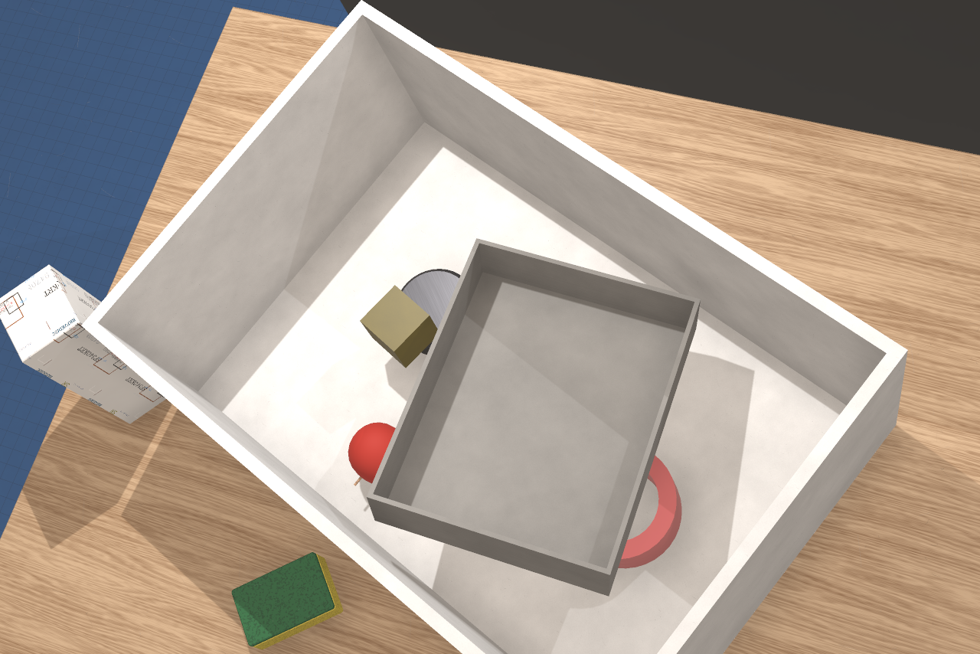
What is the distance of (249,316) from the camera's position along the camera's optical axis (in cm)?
144.8

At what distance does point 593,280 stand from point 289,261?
1.134ft

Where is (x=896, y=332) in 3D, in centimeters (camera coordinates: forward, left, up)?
(130.8, -38.4, -0.5)

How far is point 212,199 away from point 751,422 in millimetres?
547

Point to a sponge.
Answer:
[286, 601]

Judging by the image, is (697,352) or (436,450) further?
(697,352)

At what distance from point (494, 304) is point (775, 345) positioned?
268 mm

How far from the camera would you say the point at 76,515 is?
1.441 metres

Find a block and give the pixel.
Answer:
(400, 326)

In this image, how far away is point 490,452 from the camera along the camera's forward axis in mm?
1257

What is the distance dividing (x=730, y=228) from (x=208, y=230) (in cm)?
51.2

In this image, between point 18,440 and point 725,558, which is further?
point 18,440

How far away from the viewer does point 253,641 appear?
4.324 ft

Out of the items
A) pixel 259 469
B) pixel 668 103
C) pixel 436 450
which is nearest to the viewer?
pixel 259 469

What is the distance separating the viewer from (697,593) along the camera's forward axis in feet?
4.155

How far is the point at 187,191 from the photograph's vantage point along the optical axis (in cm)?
154.3

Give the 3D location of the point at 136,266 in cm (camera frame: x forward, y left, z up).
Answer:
(126.5, 32.4, 5.5)

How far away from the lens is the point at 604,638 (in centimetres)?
127.2

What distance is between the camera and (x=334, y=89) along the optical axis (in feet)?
4.379
